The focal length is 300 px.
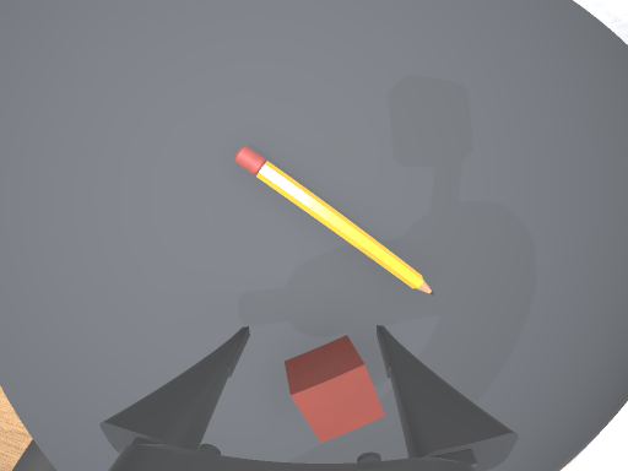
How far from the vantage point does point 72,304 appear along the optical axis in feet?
0.406

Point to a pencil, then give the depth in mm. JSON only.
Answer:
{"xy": [329, 217], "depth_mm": 134}

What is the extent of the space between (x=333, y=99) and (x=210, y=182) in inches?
2.75

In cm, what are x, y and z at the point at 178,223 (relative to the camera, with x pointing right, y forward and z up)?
(-6.4, 12.9, 0.5)

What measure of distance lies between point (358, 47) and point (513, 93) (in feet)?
0.367

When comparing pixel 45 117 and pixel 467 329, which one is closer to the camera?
pixel 45 117

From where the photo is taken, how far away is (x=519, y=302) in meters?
0.180

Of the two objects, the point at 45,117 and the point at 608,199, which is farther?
the point at 608,199

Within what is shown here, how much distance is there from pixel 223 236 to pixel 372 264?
0.247 ft

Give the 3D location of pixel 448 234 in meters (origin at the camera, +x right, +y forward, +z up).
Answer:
(0.076, 0.157, 0.000)

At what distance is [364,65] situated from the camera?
0.433ft

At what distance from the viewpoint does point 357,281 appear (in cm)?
15.1

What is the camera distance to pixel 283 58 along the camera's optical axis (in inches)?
4.90

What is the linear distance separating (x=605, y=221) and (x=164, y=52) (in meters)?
0.382

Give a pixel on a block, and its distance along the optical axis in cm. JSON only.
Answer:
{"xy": [333, 389], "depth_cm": 12.6}

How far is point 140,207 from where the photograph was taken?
0.124m

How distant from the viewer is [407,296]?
0.519 feet

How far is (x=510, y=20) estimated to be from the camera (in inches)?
5.57

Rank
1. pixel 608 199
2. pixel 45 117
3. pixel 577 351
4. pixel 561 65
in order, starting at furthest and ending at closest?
pixel 577 351 → pixel 608 199 → pixel 561 65 → pixel 45 117
